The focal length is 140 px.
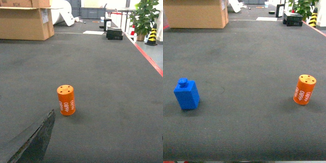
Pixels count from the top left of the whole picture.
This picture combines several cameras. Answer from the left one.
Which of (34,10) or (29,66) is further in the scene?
(34,10)

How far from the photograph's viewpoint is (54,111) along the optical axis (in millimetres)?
423

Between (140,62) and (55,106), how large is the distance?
56.3 centimetres

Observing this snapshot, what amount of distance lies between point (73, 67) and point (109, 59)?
0.229m

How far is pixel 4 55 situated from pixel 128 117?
839 mm

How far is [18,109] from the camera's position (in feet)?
1.440

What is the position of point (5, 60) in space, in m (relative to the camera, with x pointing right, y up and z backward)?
(-0.429, 0.119, -0.815)

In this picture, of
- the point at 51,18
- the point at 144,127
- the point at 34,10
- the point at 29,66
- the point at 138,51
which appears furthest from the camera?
the point at 51,18

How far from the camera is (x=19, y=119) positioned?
403mm

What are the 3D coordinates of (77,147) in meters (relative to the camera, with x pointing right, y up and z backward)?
(-0.009, -0.158, -0.325)

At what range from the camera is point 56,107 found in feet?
1.442

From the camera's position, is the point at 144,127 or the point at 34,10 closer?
the point at 144,127

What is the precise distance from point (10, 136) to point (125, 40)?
115.6 cm

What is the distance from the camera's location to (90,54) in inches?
34.76

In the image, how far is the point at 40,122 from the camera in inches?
3.38

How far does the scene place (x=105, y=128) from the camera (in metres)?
0.362

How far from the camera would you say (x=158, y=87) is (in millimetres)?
529
